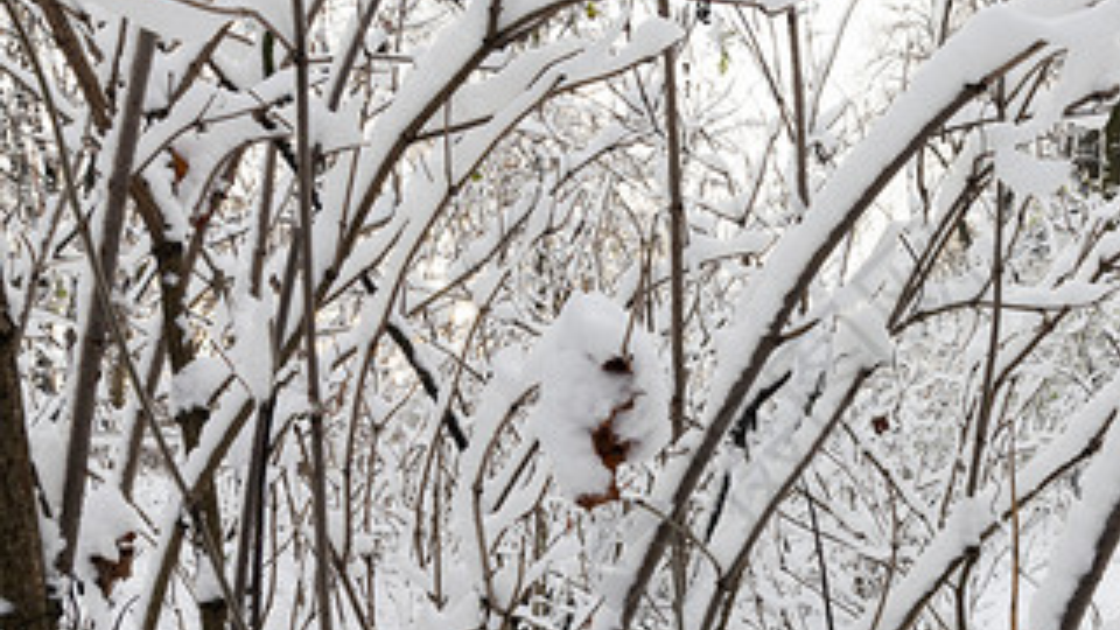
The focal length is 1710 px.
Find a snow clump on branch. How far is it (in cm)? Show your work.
Position in the image: (596, 397)
Opposite edges: (596, 505), (600, 295)
Apparent size = sqrt((600 - 596)^2 + (505 - 295)^2) = 210 px
Physical size: about 13.0 cm
Depth = focal length * physical size / apparent size = 1710 * 13.0 / 210 = 105.9 cm
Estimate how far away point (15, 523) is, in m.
1.09
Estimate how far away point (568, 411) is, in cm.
106.1
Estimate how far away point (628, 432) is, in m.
1.06
